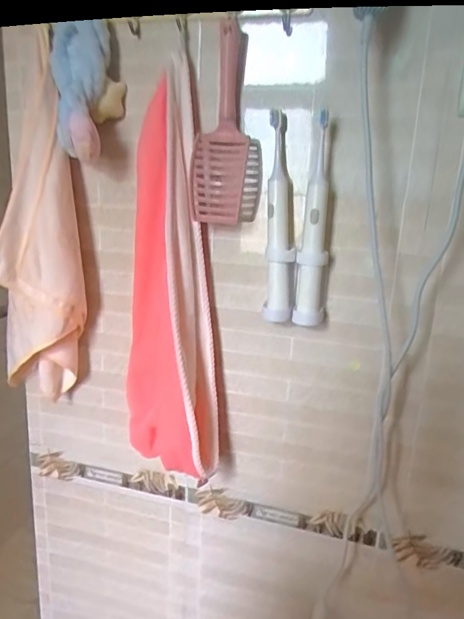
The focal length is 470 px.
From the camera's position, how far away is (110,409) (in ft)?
2.493

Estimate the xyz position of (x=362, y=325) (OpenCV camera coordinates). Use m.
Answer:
(0.174, 0.022, 0.627)

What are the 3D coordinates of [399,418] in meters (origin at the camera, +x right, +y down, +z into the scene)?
(0.223, 0.144, 0.626)

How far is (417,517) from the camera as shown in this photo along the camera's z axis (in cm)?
66.0

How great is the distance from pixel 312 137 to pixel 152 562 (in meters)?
0.717

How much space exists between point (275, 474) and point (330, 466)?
0.084 meters

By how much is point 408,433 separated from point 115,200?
516 millimetres

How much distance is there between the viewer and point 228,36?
560 millimetres

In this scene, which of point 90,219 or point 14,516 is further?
point 14,516

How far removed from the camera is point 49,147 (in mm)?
591

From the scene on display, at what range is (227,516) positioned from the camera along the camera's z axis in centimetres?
75.3

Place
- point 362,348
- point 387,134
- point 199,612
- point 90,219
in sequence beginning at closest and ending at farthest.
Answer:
1. point 387,134
2. point 362,348
3. point 90,219
4. point 199,612

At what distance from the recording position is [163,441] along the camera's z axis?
0.663 metres

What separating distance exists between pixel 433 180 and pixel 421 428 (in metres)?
0.315

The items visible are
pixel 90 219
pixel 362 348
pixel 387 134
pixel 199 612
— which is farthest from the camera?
pixel 199 612

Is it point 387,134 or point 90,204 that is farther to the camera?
point 90,204

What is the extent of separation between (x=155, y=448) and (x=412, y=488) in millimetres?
361

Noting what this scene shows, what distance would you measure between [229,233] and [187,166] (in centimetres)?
11.0

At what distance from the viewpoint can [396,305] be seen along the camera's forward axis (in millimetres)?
599

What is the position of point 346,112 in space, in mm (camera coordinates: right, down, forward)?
(137, -234, 562)

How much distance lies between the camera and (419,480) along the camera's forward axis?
64.2cm

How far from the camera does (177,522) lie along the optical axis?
78.4 cm

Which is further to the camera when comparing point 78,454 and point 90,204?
point 78,454
